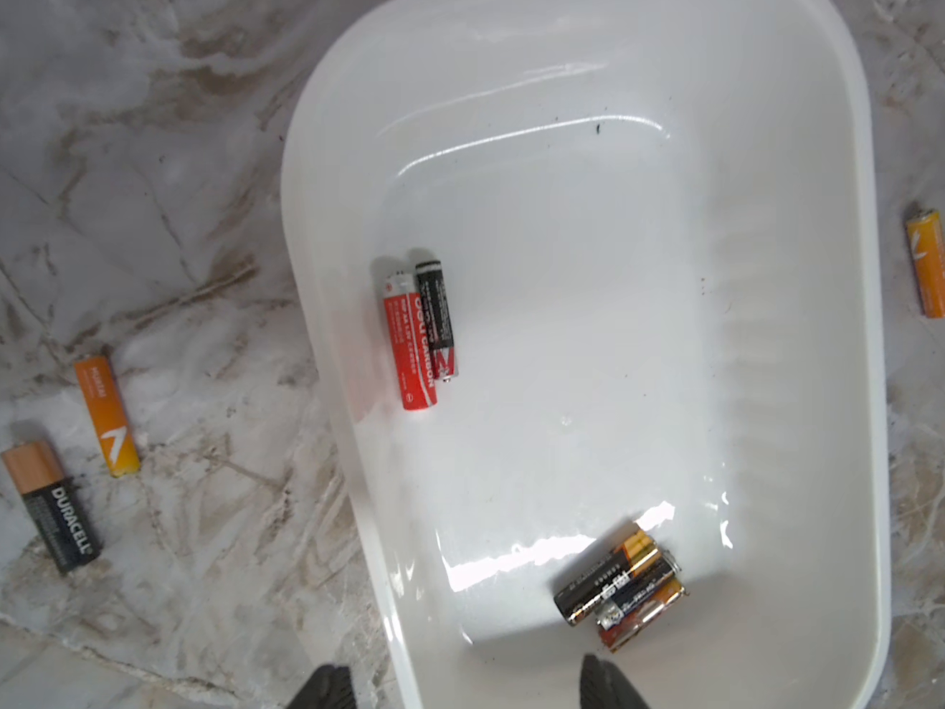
Operator: Tell me how to nudge the arm so it's aiming right at the orange battery located at <92, 370>. Answer in inches. No need to be exact. Answer in JSON. Count right and up as positive.
Robot: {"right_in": -5, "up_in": 1}
Operator: Need depth of the orange battery located at <92, 370> from the camera. Answer in inches. No need to be exact. Answer in JSON.
Robot: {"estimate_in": 7}
Operator: In gripper coordinates, how is the red battery located at <403, 299> offset from the fingertips (inches)? No need to be exact. Answer in JSON. Use signs: + is right and up and forward.
Robot: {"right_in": -1, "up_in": 2, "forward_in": 5}
Operator: Camera-to-dark battery located at <632, 555> range (inches)? No need to be exact. Answer in JSON.
Robot: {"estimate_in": 8}
Operator: gripper axis vs the dark battery located at <632, 555>: inside 1.9 inches? Answer in JSON.
Robot: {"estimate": false}
